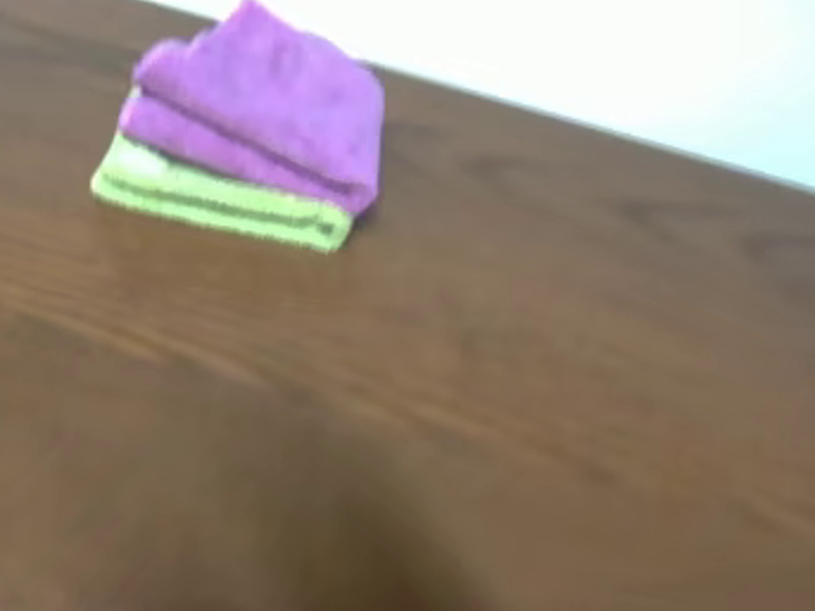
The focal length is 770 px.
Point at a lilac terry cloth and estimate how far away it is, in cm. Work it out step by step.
Position in the image: (257, 103)
Edges: (145, 56), (379, 134)
Apparent size = sqrt((379 - 145)**2 + (134 - 56)**2) = 247 px
Real size ~ 14.4 cm
Distance = focal length * real size / apparent size = 770 * 14.4 / 247 = 44.9 cm
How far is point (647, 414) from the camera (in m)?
0.432
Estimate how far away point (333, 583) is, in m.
0.336
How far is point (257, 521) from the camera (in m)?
0.347
